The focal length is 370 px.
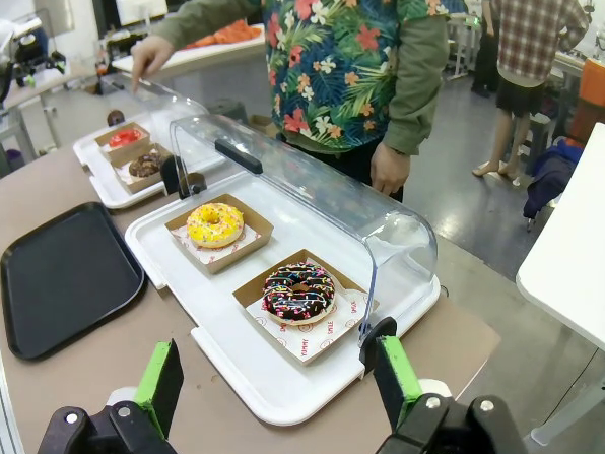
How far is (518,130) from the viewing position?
189.7cm

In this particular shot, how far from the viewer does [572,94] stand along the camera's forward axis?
5.958 feet

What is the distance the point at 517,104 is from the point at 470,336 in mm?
1808

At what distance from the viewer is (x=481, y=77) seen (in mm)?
3313

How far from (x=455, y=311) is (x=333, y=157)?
489mm

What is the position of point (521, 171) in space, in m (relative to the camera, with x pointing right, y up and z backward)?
(1.453, 0.374, -2.128)

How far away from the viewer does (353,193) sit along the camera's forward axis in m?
0.391

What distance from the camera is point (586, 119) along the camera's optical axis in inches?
60.91

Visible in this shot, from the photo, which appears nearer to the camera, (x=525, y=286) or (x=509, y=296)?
(x=525, y=286)

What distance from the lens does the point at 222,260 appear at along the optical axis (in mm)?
534

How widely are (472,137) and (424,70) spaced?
2.395m

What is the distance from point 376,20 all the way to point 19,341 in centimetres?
82.7

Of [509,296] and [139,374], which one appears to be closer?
[139,374]

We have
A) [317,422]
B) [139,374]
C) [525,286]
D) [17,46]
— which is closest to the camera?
[317,422]

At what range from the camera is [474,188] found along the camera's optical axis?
2.145m

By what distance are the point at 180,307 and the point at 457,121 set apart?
303.4cm

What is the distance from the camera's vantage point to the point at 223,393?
39.4cm

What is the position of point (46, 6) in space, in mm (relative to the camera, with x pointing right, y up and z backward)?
(-3370, 2917, -3345)

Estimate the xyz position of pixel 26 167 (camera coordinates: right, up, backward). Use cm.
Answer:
(-85.2, 18.8, -90.2)

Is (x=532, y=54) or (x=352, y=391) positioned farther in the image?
(x=532, y=54)

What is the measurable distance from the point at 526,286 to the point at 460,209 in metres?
1.613

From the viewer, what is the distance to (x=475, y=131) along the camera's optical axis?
9.070 ft

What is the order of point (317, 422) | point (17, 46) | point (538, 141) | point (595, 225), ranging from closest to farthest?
point (317, 422) < point (595, 225) < point (17, 46) < point (538, 141)
